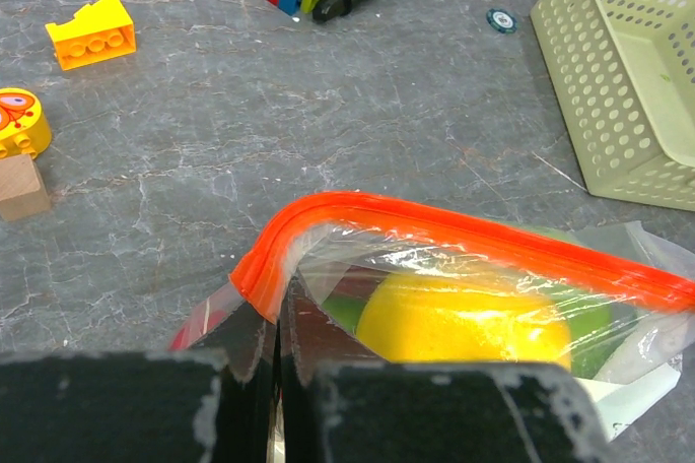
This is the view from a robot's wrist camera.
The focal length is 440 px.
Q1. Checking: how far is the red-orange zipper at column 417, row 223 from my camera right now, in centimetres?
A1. 13.6 cm

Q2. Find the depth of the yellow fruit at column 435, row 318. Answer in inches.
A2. 5.8 in

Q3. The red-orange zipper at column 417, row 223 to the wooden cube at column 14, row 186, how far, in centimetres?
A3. 25.9 cm

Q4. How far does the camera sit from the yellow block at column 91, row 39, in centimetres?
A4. 35.2 cm

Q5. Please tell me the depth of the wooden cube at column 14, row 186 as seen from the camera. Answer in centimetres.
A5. 27.9 cm

